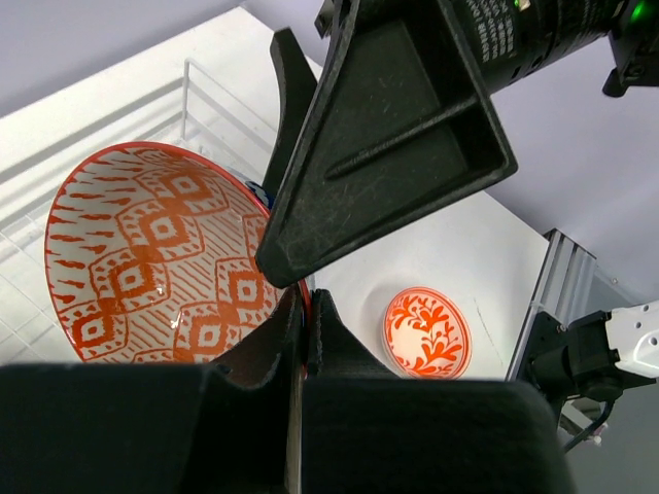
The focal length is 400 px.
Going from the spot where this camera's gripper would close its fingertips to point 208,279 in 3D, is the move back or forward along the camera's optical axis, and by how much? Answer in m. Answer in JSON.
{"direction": "forward", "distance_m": 0.042}

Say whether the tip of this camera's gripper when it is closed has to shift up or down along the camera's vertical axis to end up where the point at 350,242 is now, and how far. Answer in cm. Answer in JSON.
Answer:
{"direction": "up", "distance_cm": 2.0}

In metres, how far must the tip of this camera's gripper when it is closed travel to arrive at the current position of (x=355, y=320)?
0.37

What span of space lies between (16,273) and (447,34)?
46.3cm

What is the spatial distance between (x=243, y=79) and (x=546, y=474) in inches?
27.22

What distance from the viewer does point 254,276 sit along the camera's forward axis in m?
0.18

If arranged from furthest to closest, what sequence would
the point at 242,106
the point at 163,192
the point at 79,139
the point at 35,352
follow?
the point at 242,106
the point at 79,139
the point at 35,352
the point at 163,192

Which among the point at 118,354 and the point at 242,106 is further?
the point at 242,106

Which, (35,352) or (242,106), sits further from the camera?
(242,106)

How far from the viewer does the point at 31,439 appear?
0.098 ft

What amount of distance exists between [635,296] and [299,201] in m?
0.81

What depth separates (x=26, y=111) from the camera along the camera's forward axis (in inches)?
19.36

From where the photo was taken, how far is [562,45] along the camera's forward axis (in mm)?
175

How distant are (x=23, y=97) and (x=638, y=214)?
89.6 cm

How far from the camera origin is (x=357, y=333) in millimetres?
501

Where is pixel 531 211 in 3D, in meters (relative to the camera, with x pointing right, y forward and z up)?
(0.372, 0.731, 0.070)

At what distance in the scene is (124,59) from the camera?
1.940 ft

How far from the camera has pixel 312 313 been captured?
0.12m

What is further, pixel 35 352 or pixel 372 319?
pixel 372 319

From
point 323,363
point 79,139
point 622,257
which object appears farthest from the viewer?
point 622,257

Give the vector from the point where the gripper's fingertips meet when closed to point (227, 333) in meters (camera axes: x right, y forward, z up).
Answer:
(-0.042, 0.041, -0.022)

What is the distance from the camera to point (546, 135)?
0.63 m

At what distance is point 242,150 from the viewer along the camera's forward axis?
1.881 feet

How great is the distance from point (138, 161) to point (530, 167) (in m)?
0.68

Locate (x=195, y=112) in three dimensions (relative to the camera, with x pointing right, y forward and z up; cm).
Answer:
(-19.2, 57.9, 19.8)

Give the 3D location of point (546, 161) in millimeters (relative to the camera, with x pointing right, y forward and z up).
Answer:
(358, 657, 146)

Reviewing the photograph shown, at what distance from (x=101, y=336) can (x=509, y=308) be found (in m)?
0.57
